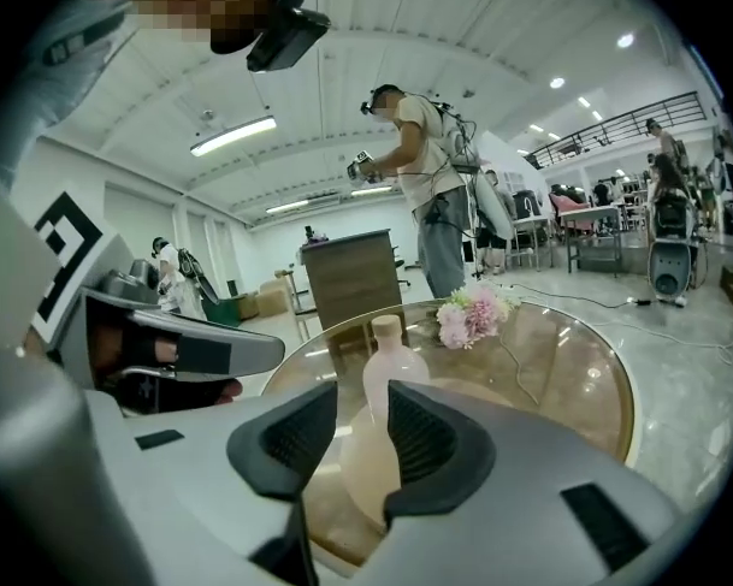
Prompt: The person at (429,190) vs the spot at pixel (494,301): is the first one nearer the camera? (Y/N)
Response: N.

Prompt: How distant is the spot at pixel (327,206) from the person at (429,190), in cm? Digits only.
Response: 452.4

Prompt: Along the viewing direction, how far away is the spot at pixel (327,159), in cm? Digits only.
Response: 320.9

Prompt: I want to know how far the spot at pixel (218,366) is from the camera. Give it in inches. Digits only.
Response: 3.6

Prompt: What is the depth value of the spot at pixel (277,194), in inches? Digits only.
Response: 156.7

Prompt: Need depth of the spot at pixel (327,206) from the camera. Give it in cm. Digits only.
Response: 470.8

